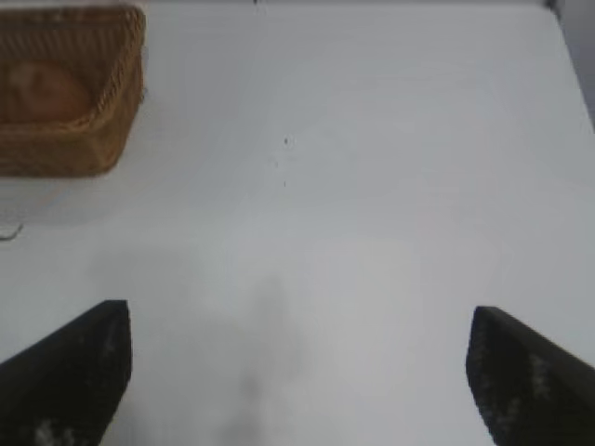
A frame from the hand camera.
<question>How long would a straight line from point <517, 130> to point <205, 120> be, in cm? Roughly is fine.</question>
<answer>37 cm</answer>
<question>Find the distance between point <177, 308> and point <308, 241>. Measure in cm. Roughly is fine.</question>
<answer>14 cm</answer>
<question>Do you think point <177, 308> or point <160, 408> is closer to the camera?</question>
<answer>Point <160, 408></answer>
